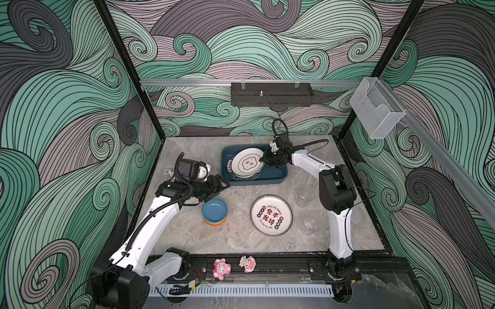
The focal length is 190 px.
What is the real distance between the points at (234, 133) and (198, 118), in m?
0.254
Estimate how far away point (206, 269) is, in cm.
75.1
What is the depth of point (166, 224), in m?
0.500
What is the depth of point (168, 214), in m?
0.494
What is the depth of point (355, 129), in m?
1.153
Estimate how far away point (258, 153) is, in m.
1.051
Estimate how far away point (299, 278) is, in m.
0.733
